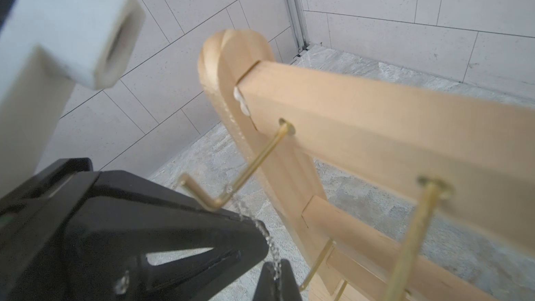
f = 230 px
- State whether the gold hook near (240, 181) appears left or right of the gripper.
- Left.
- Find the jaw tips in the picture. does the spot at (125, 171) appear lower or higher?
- Higher.
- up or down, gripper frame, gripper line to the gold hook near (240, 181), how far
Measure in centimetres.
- 4.9 cm up.
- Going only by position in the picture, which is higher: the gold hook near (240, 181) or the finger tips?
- The gold hook near (240, 181).
